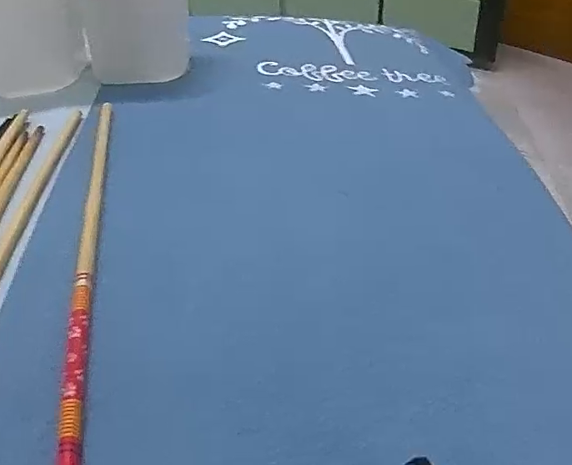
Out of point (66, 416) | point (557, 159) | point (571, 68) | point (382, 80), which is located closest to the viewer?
point (66, 416)

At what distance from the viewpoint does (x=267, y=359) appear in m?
0.154

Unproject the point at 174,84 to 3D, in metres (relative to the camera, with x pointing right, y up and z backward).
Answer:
(-0.068, 0.097, -0.316)

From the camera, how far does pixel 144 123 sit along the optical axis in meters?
0.273

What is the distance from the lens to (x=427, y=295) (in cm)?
18.1

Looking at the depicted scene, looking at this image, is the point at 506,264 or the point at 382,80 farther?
the point at 382,80

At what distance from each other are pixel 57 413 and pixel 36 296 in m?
0.054

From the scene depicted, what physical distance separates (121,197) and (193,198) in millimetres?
32

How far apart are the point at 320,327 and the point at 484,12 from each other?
1958 mm

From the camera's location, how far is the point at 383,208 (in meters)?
0.220

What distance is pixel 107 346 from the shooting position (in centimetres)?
15.4

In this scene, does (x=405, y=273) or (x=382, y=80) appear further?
(x=382, y=80)

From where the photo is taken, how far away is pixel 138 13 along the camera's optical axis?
0.943 feet

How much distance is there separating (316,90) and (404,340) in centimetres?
19.4

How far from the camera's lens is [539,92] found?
5.927 feet

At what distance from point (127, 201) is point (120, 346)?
0.264 feet

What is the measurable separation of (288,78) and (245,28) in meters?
0.114

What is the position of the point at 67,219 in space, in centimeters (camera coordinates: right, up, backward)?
(-9.3, 0.8, -20.5)

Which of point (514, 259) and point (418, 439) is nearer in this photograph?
point (418, 439)

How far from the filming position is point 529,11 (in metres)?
2.171

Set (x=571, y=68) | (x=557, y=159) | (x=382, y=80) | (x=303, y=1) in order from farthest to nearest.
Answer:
(x=571, y=68) > (x=303, y=1) > (x=557, y=159) > (x=382, y=80)

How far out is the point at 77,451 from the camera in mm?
122

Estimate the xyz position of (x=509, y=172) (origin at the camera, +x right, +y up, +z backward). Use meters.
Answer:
(0.121, 0.036, -0.257)
